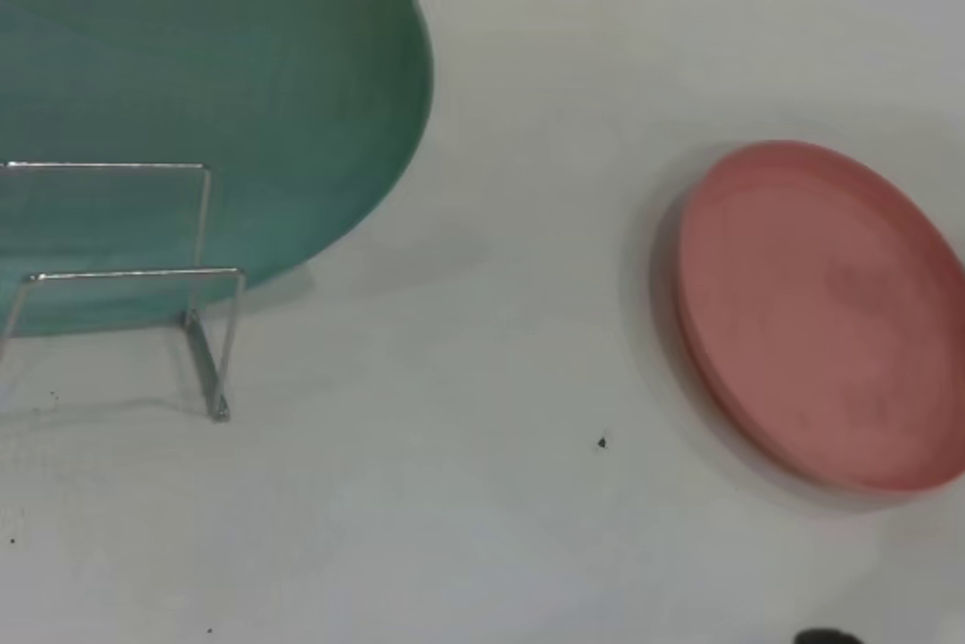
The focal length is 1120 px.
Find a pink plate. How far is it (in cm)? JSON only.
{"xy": [835, 322], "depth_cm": 41.0}
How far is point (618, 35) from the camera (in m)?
0.41
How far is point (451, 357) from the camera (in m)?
0.33
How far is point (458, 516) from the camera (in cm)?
31.2
